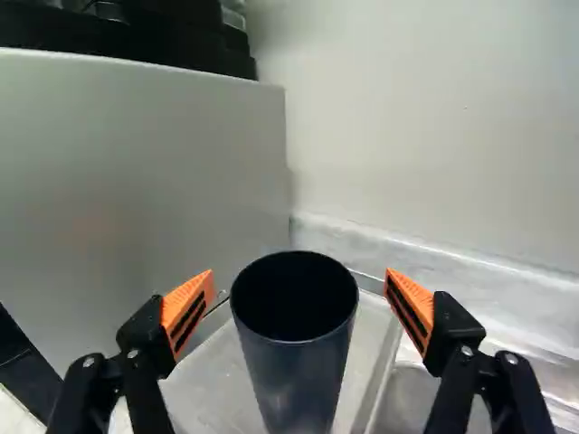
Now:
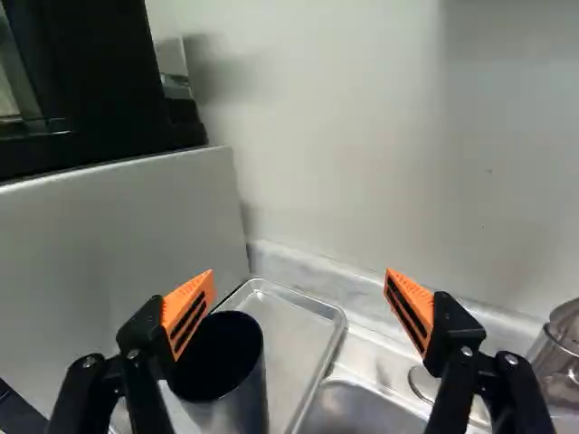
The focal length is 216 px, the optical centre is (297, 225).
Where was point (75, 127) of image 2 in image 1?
[125, 19]
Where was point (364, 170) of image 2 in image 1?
[446, 111]
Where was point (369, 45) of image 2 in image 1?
out of view
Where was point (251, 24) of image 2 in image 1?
out of view
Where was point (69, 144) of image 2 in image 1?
[117, 35]
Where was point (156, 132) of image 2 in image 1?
[210, 52]
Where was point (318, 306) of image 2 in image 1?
[372, 282]
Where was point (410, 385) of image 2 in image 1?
hidden
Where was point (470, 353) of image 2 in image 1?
on the gripper
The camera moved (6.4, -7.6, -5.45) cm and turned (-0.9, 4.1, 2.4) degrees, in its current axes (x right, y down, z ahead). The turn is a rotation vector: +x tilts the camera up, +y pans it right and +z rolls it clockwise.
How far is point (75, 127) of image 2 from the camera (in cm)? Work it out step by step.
In image 1: (125, 19)
Lens distortion: too large to triangulate
Estimated depth ≈ 22.1 cm
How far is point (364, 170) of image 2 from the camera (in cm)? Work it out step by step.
In image 1: (446, 111)
Lens distortion: small
Corrected for the turn = (446, 111) rotated by (0.9, -4.1, -2.4) degrees = (421, 106)
Parallax in y = 106 - 170 = -64 px
Pixels from centre = 106 - 225 = -119 px
Depth = (focal length * move down - pixels from centre * move ahead) / parallax = (216 * (-7.6) - (-119) * (-5.45)) / (-64) = (-1641.6 - 648.55) / (-64) = -2290.15 / (-64) = 35.8 cm
